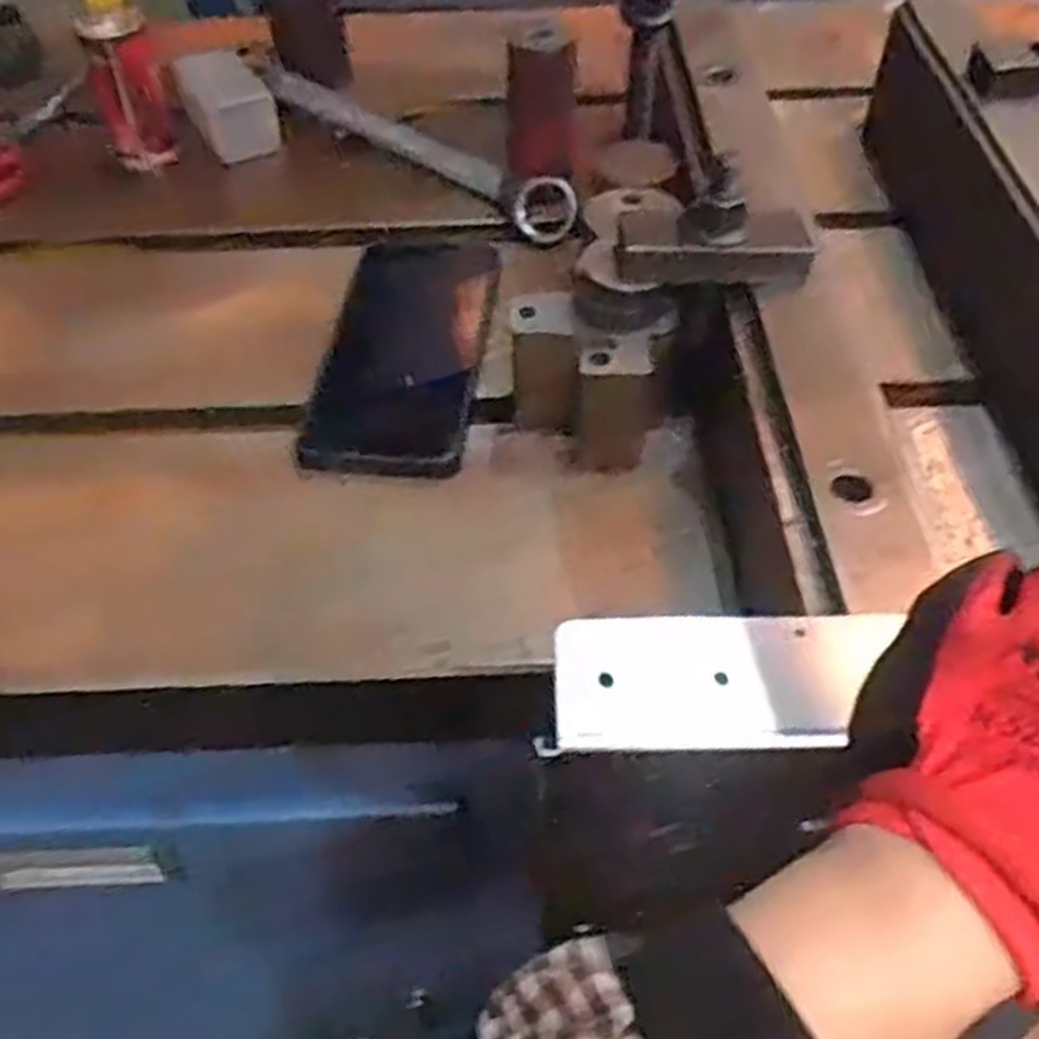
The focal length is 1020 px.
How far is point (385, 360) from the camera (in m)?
0.523
